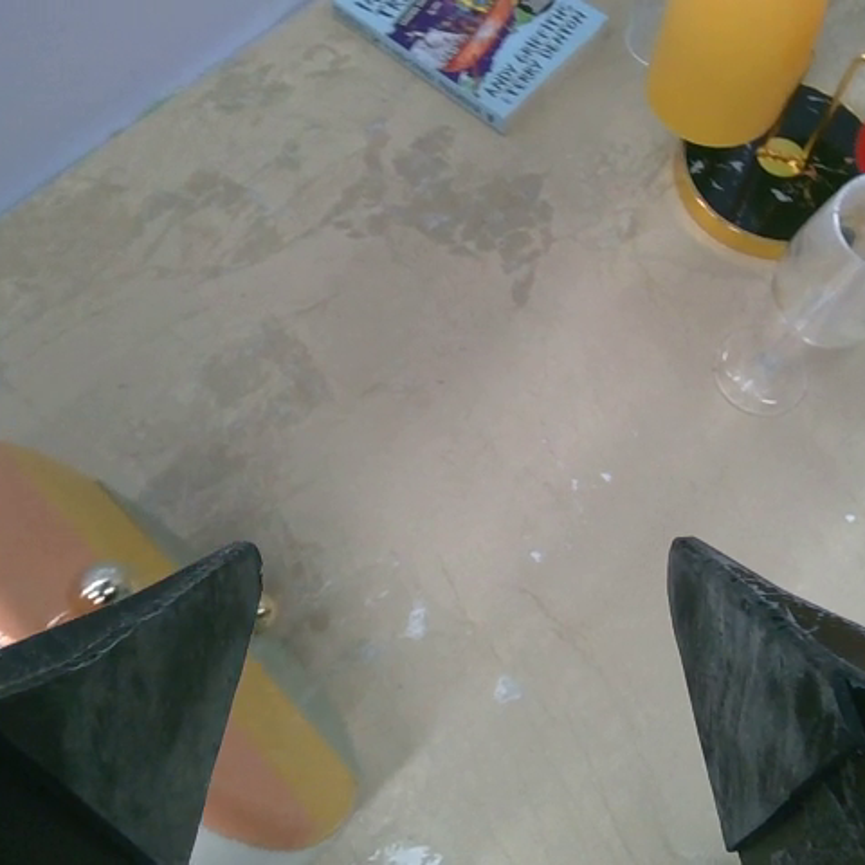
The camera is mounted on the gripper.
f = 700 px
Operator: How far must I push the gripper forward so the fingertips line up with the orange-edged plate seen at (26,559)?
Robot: 4.6 cm.
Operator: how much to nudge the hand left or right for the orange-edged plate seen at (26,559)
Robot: Left 15.0 cm.
